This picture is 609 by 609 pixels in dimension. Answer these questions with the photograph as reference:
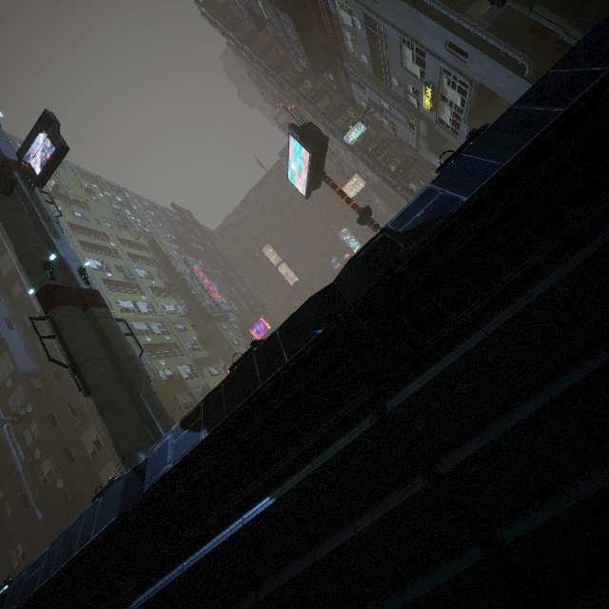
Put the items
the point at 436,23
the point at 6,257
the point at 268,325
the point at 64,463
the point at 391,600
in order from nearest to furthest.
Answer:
the point at 391,600 < the point at 436,23 < the point at 64,463 < the point at 6,257 < the point at 268,325

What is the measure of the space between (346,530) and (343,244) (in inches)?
2430

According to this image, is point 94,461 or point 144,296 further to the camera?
point 144,296

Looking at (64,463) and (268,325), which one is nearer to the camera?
(64,463)

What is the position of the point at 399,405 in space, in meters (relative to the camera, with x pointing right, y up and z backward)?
(1.26, -1.35, -4.05)

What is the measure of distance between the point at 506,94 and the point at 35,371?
34.6 metres

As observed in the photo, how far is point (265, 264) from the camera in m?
70.4

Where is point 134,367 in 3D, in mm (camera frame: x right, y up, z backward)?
(-6580, -2452, -11797)

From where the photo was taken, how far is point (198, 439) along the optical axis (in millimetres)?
5777

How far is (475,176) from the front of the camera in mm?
4523

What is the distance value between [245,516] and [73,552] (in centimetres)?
504

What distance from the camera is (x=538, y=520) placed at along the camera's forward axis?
3477 millimetres

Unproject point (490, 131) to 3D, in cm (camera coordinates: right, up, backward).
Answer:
(293, 272, -479)

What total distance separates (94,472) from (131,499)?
786 inches

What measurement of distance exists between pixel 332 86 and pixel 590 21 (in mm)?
27032

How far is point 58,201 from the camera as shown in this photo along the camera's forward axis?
118ft

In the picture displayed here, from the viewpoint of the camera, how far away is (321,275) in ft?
216

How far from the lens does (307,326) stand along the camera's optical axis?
17.5ft

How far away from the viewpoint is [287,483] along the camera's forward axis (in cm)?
458

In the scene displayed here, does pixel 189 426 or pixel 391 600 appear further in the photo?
pixel 189 426

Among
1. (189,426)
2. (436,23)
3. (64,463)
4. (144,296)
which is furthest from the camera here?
(144,296)

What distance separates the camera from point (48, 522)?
2255 cm

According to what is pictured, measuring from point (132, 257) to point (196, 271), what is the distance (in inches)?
329
